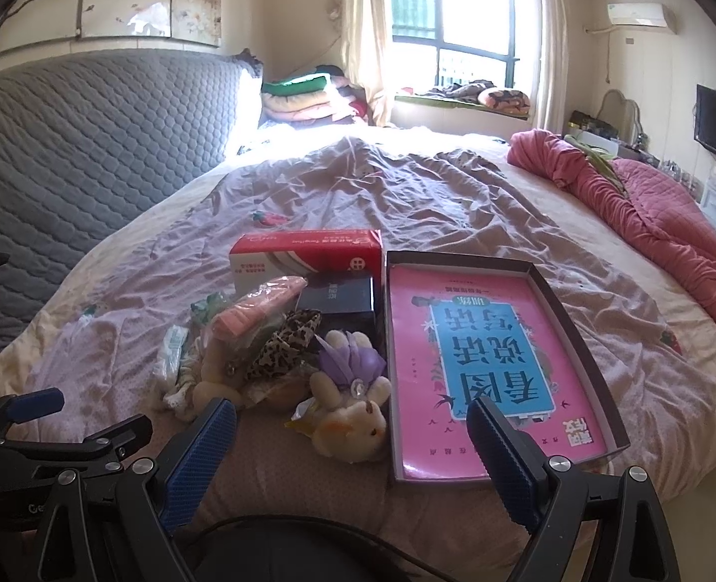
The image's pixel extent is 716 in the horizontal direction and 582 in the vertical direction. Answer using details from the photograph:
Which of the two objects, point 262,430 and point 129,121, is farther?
point 129,121

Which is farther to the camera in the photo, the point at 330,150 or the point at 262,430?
the point at 330,150

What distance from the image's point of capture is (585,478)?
0.174 feet

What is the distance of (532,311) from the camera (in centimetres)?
35.6

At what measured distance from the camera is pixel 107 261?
0.459 metres

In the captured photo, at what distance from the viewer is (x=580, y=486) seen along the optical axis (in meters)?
0.051

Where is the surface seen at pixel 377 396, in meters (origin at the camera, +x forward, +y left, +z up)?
(0.218, -0.014, -0.078)

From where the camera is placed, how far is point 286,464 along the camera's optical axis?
21.5 cm

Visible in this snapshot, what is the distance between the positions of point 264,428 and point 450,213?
54.6 cm

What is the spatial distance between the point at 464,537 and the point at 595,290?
39.5 centimetres

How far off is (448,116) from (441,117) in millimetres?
65

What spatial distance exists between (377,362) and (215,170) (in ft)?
3.338

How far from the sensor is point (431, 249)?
0.449m

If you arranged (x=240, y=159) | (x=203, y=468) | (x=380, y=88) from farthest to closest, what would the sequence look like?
(x=380, y=88)
(x=240, y=159)
(x=203, y=468)

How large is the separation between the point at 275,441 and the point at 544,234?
0.572m

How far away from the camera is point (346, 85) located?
2.151 meters

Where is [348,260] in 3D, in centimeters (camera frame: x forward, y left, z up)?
(32.9, 1.0, 3.3)

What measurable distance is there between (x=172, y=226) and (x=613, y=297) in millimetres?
836

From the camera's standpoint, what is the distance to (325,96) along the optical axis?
1634 millimetres

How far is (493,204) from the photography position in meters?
0.641

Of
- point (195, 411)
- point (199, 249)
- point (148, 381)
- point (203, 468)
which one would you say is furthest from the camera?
point (199, 249)

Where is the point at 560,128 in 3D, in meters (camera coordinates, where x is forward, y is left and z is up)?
(2.220, -1.948, 1.617)
